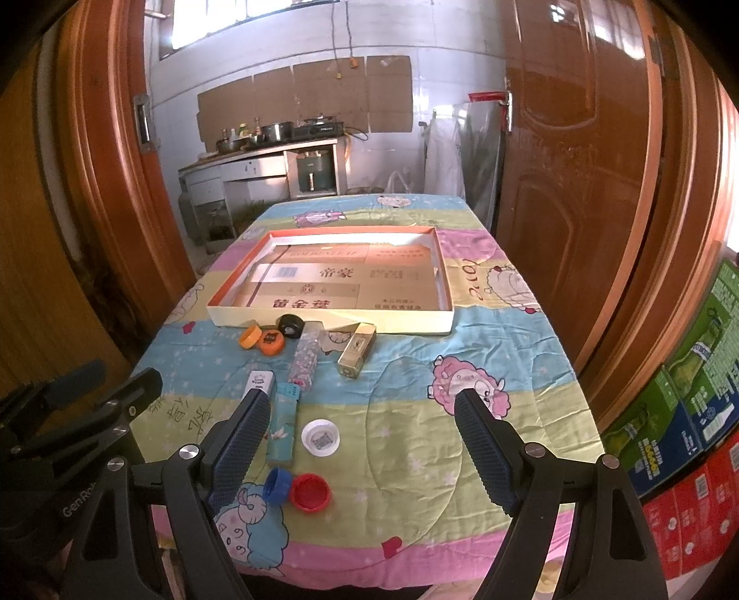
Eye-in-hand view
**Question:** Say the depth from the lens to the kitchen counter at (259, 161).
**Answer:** 157.0 cm

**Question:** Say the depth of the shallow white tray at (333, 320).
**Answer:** 31.0 cm

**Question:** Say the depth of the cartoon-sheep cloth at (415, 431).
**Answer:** 22.0 cm

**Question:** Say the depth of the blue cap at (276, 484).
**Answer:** 17.2 cm

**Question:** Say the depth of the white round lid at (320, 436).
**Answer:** 22.2 cm

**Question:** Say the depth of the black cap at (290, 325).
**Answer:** 30.7 cm

